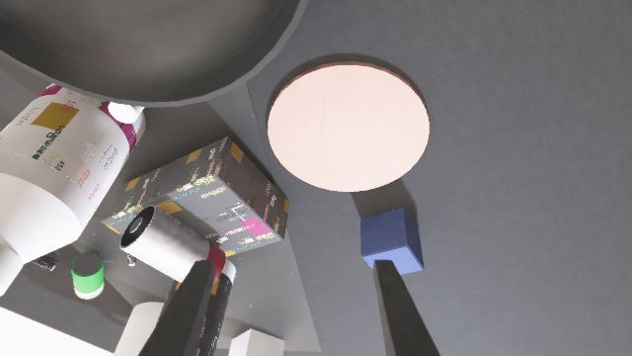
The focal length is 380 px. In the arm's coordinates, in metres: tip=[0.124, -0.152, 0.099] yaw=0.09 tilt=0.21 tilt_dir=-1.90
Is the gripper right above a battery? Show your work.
Battery: at (168, 243)
Spot straight below the gripper: (314, 109)
Offset right in the picture ≈ -0.086 m
Offset up in the picture ≈ -0.067 m
Picture right, in the arm's axes = (cos(yaw), sin(yaw)) = (cos(0.09), sin(0.09)) = (0.996, 0.090)
Picture up, in the arm's axes = (-sin(yaw), cos(yaw)) = (-0.090, 0.996)
Move = offset right × picture right + offset up × picture up = -0.086 × (0.996, 0.090) + (-0.067) × (-0.090, 0.996) = (-0.080, -0.074) m
New position = tip + move = (0.124, -0.152) + (-0.080, -0.074) = (0.044, -0.226) m
Length of the move = √((-0.080)² + (-0.074)²) = 0.109 m
Lined up (within 0.02 m)? 0.109 ≥ 0.02, so no
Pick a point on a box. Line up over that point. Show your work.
Box: at (208, 199)
Spot straight below the gripper: (314, 109)
Offset right in the picture ≈ -0.064 m
Offset up in the picture ≈ -0.050 m
Picture right, in the arm's axes = (cos(yaw), sin(yaw)) = (cos(0.09), sin(0.09)) = (0.996, 0.090)
Picture up, in the arm's axes = (-sin(yaw), cos(yaw)) = (-0.090, 0.996)
Move = offset right × picture right + offset up × picture up = -0.064 × (0.996, 0.090) + (-0.050) × (-0.090, 0.996) = (-0.059, -0.056) m
New position = tip + move = (0.124, -0.152) + (-0.059, -0.056) = (0.065, -0.208) m
Length of the move = √((-0.059)² + (-0.056)²) = 0.081 m
Already lined up (within 0.02 m)? 0.081 ≥ 0.02, so no
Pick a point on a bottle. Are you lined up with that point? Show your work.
Bottle: at (56, 172)
Spot straight below the gripper: (314, 109)
Offset right in the picture ≈ -0.115 m
Offset up in the picture ≈ 0.005 m (as if seen from straight overhead; perspective puts the point's pixel below the landing spot)
Picture right, in the arm's axes = (cos(yaw), sin(yaw)) = (cos(0.09), sin(0.09)) = (0.996, 0.090)
Picture up, in the arm's axes = (-sin(yaw), cos(yaw)) = (-0.090, 0.996)
Move = offset right × picture right + offset up × picture up = -0.115 × (0.996, 0.090) + 0.005 × (-0.090, 0.996) = (-0.115, -0.005) m
New position = tip + move = (0.124, -0.152) + (-0.115, -0.005) = (0.009, -0.157) m
Length of the move = √((-0.115)² + (-0.005)²) = 0.115 m
Lined up (within 0.02 m)? 0.115 ≥ 0.02, so no
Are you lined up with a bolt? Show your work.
Bolt: at (131, 260)
Spot straight below the gripper: (314, 109)
Offset right in the picture ≈ -0.173 m
Offset up in the picture ≈ -0.185 m
Picture right, in the arm's axes = (cos(yaw), sin(yaw)) = (cos(0.09), sin(0.09)) = (0.996, 0.090)
Picture up, in the arm's axes = (-sin(yaw), cos(yaw)) = (-0.090, 0.996)
Move = offset right × picture right + offset up × picture up = -0.173 × (0.996, 0.090) + (-0.185) × (-0.090, 0.996) = (-0.156, -0.200) m
New position = tip + move = (0.124, -0.152) + (-0.156, -0.200) = (-0.032, -0.352) m
Length of the move = √((-0.156)² + (-0.200)²) = 0.254 m
Lined up (within 0.02 m)? 0.254 ≥ 0.02, so no
